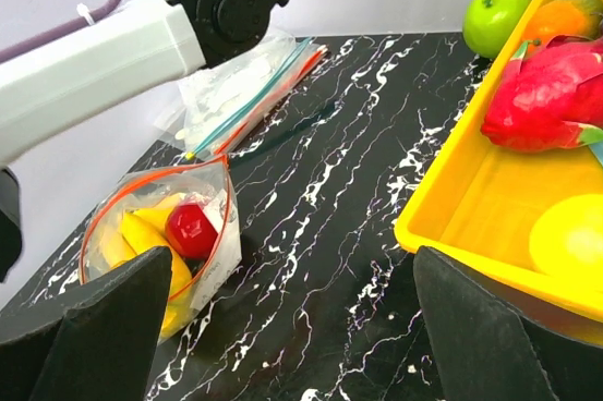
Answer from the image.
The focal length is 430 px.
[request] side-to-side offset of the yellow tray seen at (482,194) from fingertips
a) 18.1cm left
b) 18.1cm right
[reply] b
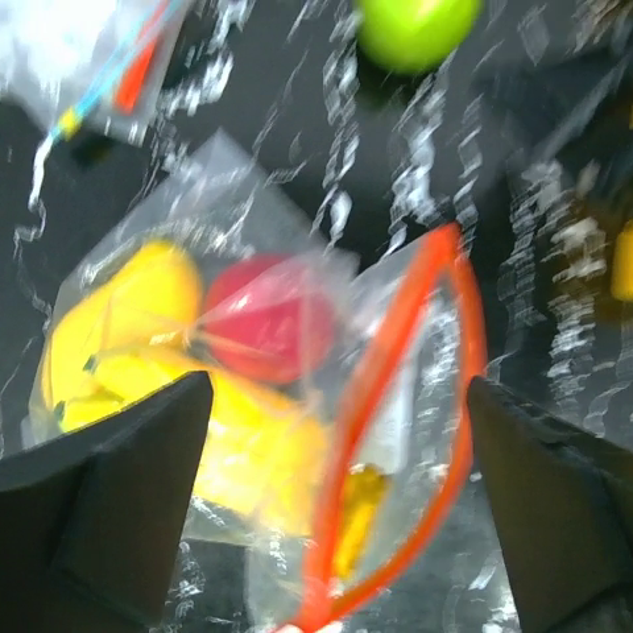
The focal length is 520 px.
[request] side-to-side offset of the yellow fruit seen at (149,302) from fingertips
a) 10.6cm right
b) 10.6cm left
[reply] b
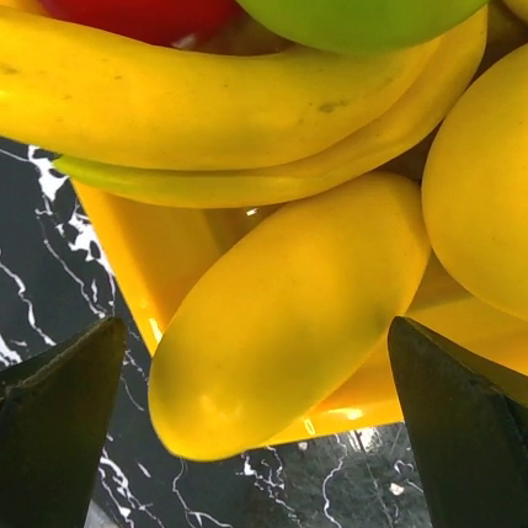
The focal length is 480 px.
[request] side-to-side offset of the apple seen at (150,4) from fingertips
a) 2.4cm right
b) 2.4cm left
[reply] b
